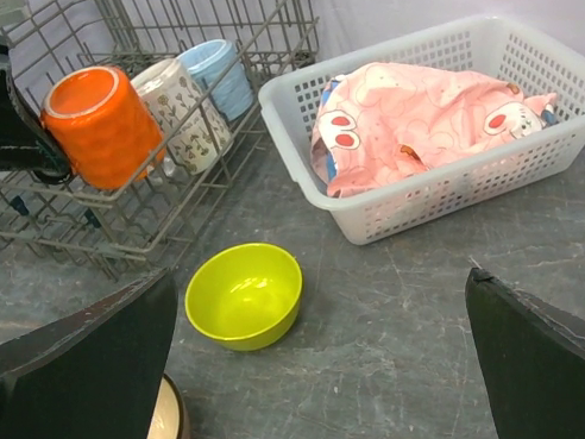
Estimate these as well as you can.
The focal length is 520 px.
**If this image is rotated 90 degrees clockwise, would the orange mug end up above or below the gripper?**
above

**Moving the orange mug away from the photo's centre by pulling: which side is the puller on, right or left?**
left

